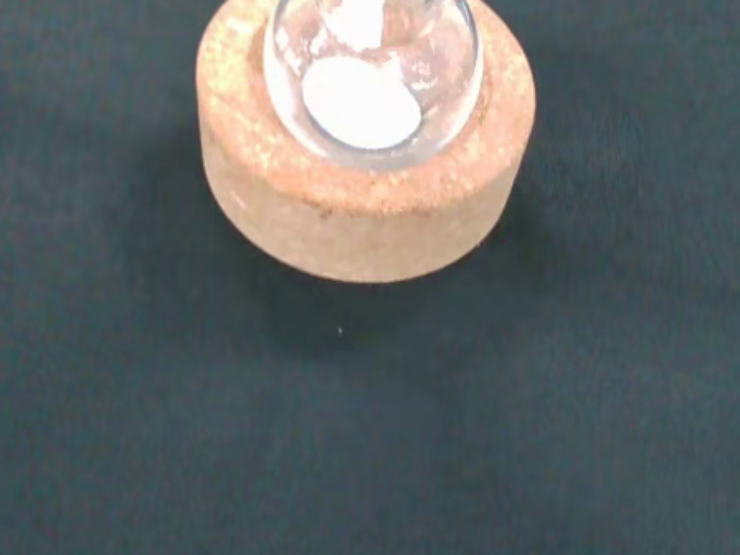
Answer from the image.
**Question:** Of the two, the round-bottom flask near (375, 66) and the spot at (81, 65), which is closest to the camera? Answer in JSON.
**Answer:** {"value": "round-bottom flask near (375, 66)"}

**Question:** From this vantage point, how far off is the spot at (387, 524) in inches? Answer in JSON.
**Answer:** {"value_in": 8.3}

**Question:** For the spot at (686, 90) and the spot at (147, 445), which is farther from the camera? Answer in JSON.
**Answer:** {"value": "spot at (686, 90)"}

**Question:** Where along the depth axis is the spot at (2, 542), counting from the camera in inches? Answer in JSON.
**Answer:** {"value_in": 7.9}

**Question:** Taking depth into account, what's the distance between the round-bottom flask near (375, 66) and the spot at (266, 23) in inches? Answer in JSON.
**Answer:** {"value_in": 1.2}

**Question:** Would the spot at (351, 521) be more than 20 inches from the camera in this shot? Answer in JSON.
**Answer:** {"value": false}

